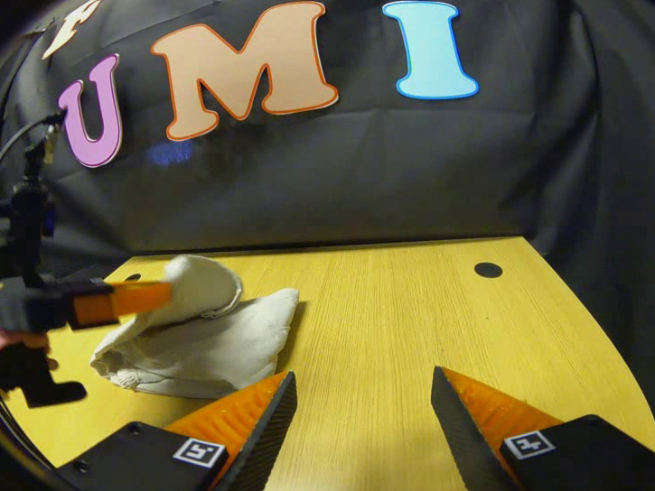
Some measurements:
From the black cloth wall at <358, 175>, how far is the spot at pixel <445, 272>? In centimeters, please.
The distance is about 28.2 centimeters.
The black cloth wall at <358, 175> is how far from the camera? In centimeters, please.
Somewhere near 57.5 centimeters.
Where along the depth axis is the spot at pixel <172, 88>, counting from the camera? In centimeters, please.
The depth is 47.6 centimeters.
